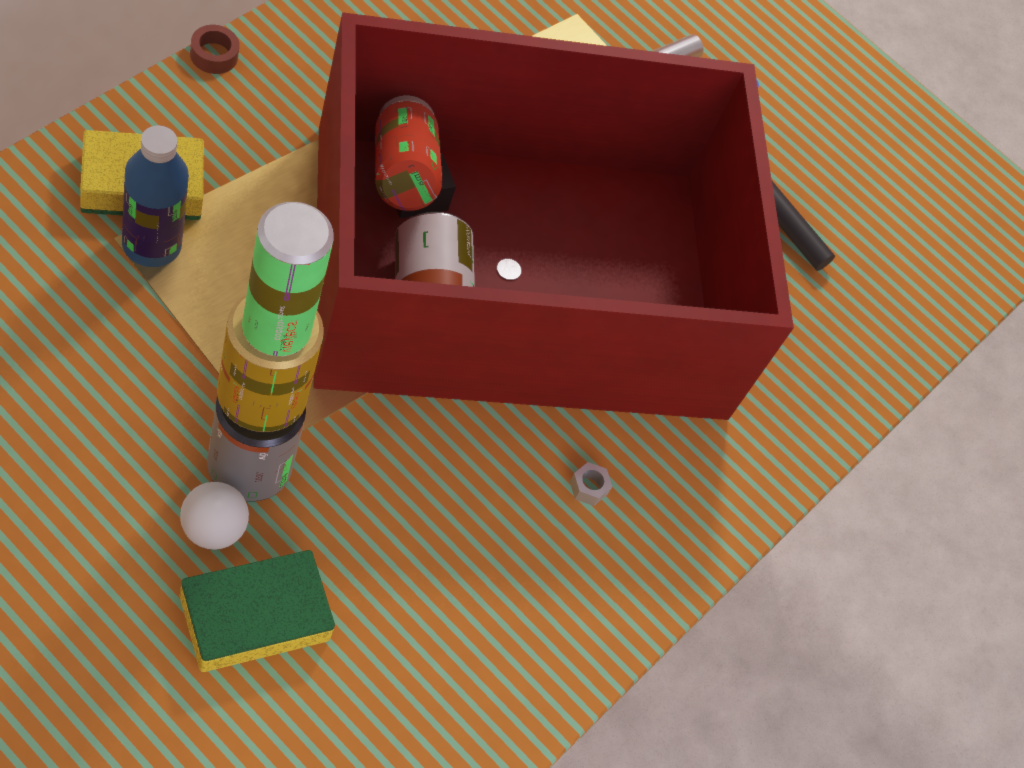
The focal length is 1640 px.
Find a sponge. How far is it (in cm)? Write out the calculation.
Position in the image: (256, 610)
Opposite edges: (188, 626), (324, 592)
Size in pixels = sqrt((324 - 188)^2 + (626 - 592)^2) = 140 px
True size: about 11.4 cm
Depth = focal length * true size / size in pixels = 1640 * 11.4 / 140 = 133.5 cm
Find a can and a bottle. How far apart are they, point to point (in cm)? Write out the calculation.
Can: pixel (286, 278), depth: about 114.9 cm
Bottle: pixel (154, 200), depth: about 142.7 cm
Gap across the image: about 17.6 cm
Depth gap = 142.7 - 114.9 = 27.8 cm
Straight-line distance = sqrt(gap across the image^2 + depth gap^2) = sqrt(17.6^2 + 27.8^2) = 32.9 cm
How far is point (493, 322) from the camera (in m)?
1.406
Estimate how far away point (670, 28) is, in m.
1.825
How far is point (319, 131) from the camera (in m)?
1.629
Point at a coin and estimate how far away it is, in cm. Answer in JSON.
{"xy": [508, 269], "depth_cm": 160.1}
